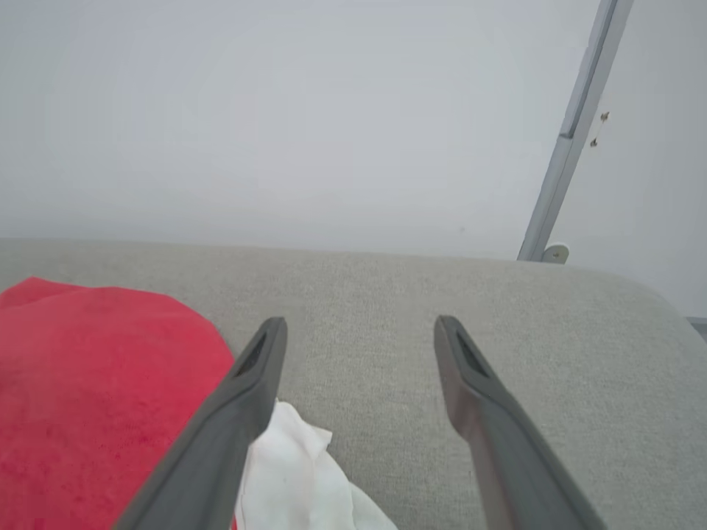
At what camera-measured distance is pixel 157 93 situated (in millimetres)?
502

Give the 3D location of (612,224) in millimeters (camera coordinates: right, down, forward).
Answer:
(451, -70, 636)

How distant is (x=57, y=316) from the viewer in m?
0.267

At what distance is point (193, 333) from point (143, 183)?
423 millimetres

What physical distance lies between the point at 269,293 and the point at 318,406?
14.3 centimetres

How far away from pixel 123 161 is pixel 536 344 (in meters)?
0.625

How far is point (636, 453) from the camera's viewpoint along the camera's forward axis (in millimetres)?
260

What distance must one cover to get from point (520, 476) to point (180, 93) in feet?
1.914

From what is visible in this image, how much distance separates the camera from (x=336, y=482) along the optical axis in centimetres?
21.8

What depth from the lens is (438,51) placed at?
1.498 feet

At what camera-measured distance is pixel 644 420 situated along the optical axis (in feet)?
0.924

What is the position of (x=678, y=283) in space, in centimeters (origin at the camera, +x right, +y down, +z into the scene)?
(63.5, 3.7, 70.5)

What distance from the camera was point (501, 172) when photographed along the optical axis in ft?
1.793

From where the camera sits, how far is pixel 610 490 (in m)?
0.239

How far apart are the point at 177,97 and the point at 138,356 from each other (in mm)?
401

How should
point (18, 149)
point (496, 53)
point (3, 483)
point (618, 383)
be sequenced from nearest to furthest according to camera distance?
point (3, 483) < point (618, 383) < point (496, 53) < point (18, 149)

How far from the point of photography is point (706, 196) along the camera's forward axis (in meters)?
0.593

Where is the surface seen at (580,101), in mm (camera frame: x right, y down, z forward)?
(317, -228, 507)

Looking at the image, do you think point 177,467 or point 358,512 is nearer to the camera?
point 177,467

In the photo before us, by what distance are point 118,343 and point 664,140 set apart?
74.1 centimetres

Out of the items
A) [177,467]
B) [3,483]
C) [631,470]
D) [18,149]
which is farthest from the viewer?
[18,149]

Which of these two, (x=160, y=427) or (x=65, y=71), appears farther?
(x=65, y=71)

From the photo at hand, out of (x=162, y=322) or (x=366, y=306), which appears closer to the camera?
(x=162, y=322)
